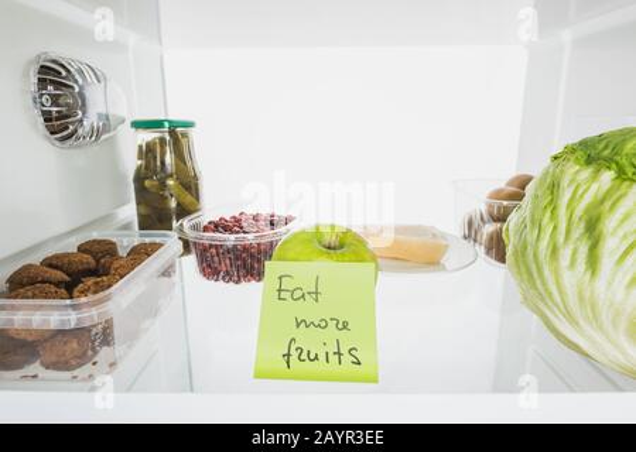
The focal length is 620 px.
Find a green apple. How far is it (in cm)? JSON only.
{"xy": [325, 246], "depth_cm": 51.9}
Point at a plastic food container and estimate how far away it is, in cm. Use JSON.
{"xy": [231, 247], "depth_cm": 55.6}
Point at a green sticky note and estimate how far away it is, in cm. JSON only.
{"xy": [318, 322], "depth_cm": 44.0}
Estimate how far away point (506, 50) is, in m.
0.556
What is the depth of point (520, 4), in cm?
53.7
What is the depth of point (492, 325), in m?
0.527
